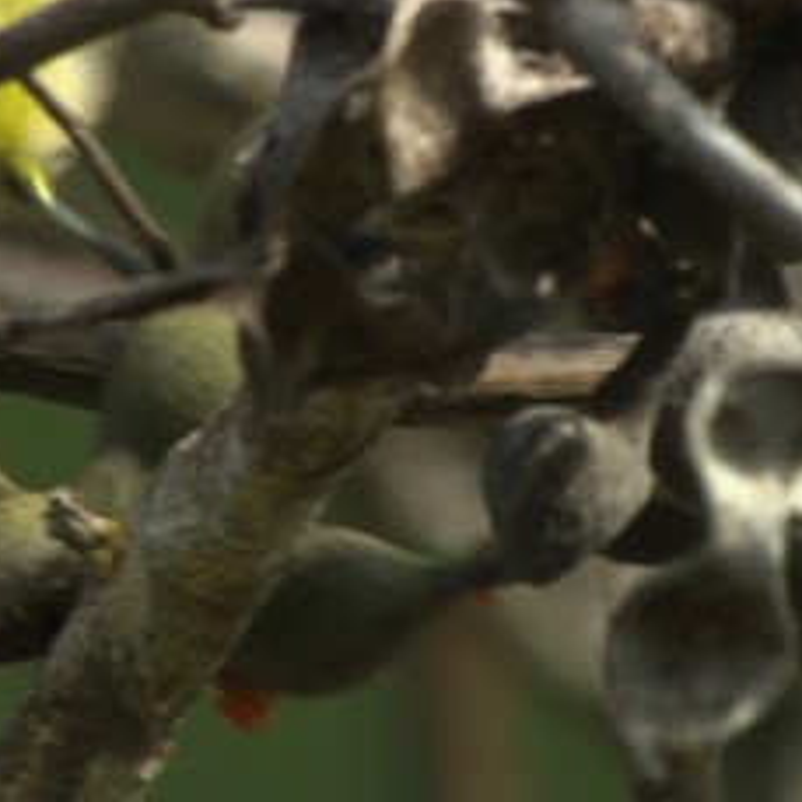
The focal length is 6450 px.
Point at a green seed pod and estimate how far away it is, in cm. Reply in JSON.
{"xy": [344, 611], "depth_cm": 67.2}
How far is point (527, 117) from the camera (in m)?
0.535
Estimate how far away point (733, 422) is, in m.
0.515
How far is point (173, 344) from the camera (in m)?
0.694
